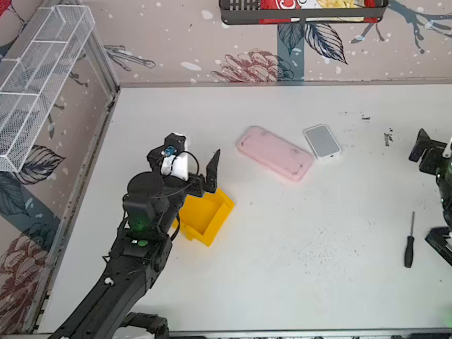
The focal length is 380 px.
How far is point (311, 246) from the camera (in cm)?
89.6
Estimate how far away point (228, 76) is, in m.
1.256
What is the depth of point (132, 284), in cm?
54.8
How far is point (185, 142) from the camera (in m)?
0.689
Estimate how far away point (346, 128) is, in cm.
112.2
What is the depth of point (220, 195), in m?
0.908
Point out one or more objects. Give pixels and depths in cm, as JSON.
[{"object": "small grey white box", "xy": [322, 143], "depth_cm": 106.2}]
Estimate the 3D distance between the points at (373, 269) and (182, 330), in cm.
43.0
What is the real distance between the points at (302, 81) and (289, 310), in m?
0.709
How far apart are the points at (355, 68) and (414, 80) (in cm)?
21.1
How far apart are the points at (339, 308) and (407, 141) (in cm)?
49.9
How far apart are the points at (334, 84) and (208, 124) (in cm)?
43.9
